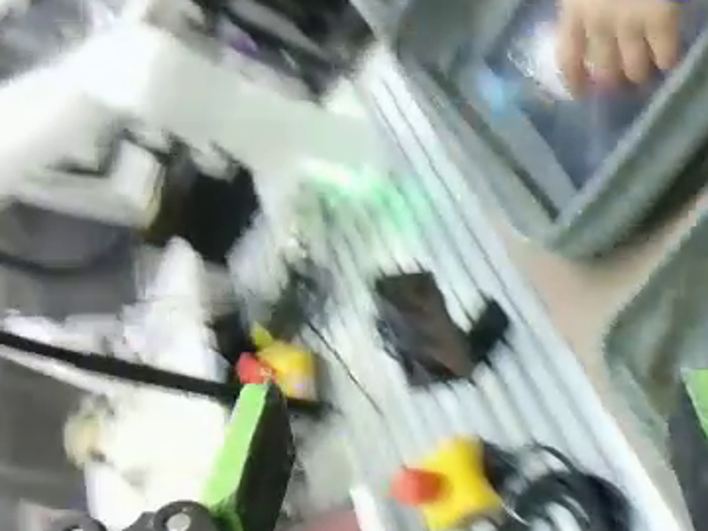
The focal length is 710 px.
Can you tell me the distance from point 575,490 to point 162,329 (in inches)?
32.01

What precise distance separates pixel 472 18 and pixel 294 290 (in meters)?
0.55

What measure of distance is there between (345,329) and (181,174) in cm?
161.7

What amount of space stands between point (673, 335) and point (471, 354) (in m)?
0.39

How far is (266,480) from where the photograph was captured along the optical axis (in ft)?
0.41

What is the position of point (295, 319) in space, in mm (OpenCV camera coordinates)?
(-87, 81, 1061)

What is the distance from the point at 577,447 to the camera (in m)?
0.63

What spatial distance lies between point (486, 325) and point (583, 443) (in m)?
0.18

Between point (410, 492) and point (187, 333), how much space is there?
56.7cm

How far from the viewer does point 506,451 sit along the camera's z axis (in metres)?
0.69

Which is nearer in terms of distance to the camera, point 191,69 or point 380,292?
point 380,292

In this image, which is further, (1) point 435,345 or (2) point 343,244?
(2) point 343,244

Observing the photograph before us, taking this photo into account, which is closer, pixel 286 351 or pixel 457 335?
pixel 457 335

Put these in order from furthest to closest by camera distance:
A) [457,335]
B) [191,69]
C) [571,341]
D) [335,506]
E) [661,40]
1. [191,69]
2. [335,506]
3. [457,335]
4. [571,341]
5. [661,40]

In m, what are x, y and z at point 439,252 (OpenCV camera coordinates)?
(0.102, -0.015, 0.851)

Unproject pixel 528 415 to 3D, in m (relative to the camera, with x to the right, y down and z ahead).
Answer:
(0.170, 0.152, 0.688)

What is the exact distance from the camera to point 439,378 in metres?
0.68

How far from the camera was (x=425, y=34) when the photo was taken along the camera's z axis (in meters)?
0.62

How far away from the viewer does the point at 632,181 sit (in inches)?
15.70

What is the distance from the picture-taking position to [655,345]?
386 millimetres

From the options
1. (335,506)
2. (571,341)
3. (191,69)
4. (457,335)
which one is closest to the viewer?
(571,341)

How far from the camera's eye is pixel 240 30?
8.189ft

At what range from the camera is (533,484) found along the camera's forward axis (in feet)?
2.09
